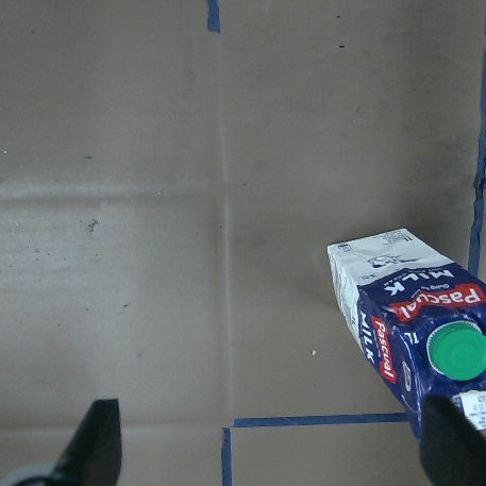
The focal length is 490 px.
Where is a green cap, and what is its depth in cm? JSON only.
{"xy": [461, 352], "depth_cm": 27.6}
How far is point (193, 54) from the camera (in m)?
0.425
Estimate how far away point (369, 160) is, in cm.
44.6
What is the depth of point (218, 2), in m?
0.416
